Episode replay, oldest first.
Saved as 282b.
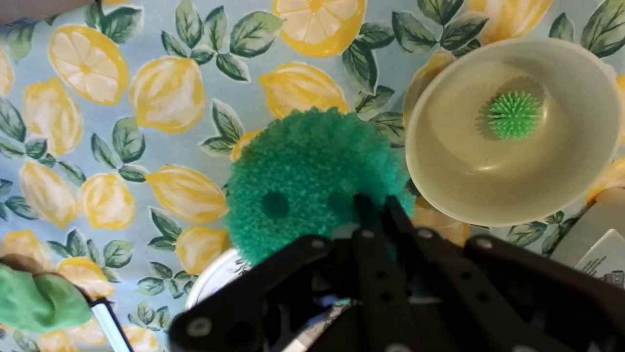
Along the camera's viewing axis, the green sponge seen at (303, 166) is 0.176 m out.
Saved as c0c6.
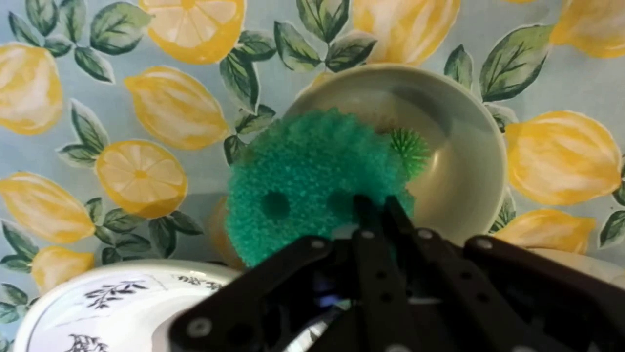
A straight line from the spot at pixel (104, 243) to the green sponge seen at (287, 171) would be 0.276 m long.
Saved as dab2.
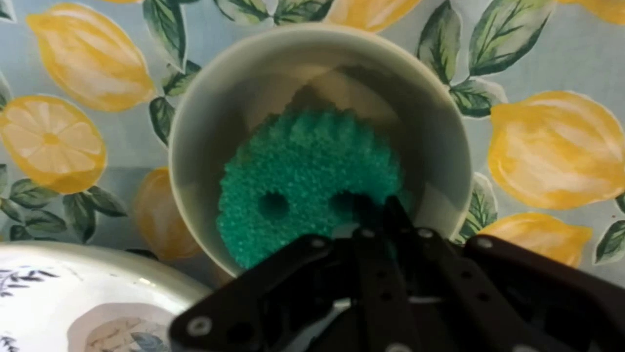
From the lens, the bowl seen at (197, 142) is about 0.193 m away.
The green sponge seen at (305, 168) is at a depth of 0.159 m.
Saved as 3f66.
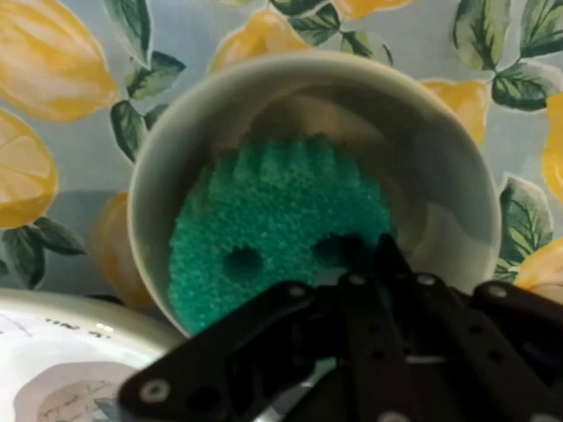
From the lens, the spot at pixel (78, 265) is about 0.272 m away.
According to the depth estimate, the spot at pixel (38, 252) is 0.272 m from the camera.
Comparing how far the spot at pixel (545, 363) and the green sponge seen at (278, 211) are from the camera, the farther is the green sponge seen at (278, 211).
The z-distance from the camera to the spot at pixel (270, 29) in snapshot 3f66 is 0.204 m.
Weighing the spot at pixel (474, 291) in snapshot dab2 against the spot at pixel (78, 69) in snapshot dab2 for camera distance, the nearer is the spot at pixel (474, 291) in snapshot dab2.
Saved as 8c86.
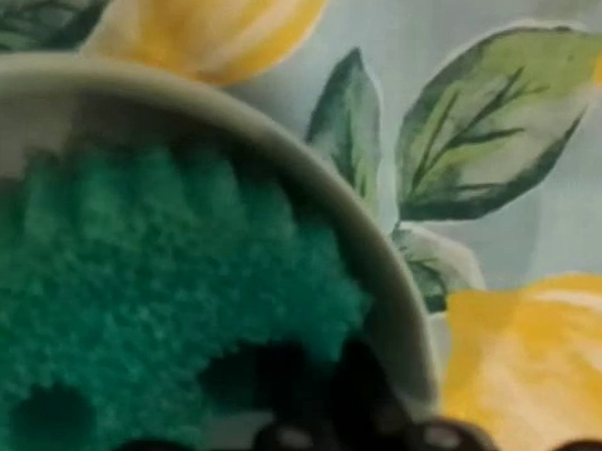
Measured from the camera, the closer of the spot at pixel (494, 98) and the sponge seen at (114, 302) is the sponge seen at (114, 302).
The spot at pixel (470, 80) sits 0.229 m from the camera.
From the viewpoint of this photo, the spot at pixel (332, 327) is 0.163 m away.
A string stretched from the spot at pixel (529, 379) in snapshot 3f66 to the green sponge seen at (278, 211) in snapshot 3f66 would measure 0.097 m.
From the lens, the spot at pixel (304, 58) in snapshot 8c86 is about 0.224 m away.
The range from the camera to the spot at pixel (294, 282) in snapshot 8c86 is 0.161 m.
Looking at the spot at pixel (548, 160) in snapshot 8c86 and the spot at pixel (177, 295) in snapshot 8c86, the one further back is the spot at pixel (548, 160) in snapshot 8c86.
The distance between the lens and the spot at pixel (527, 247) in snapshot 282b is 0.377 m.
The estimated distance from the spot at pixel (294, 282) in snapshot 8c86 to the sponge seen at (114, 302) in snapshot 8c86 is 0.031 m.
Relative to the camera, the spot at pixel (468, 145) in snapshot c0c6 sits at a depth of 0.257 m.
